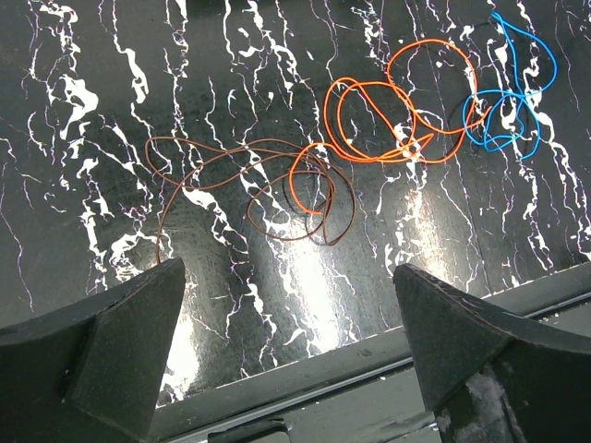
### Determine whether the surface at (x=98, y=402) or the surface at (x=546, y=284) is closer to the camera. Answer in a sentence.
The surface at (x=98, y=402) and the surface at (x=546, y=284) differ in depth, and the closer of them is the surface at (x=98, y=402).

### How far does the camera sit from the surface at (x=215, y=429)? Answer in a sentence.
The photo places the surface at (x=215, y=429) at a depth of 334 millimetres.

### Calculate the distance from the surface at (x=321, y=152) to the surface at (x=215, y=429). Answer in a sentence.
The 3D distance between the surface at (x=321, y=152) and the surface at (x=215, y=429) comes to 283 millimetres.

